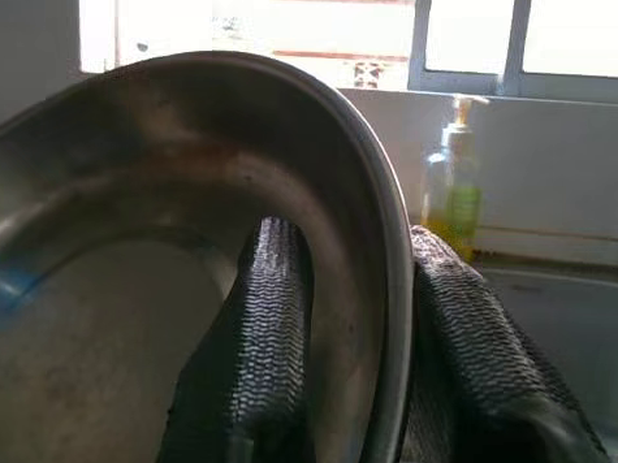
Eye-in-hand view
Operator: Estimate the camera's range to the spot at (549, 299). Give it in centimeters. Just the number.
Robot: 57.9
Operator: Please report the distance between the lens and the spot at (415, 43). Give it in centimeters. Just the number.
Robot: 69.6
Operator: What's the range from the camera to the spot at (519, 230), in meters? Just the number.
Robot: 0.627
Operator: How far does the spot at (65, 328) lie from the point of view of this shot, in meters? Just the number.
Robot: 0.166
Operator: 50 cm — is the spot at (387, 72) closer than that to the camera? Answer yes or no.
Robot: no
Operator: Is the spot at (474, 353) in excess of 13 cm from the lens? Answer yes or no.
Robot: no
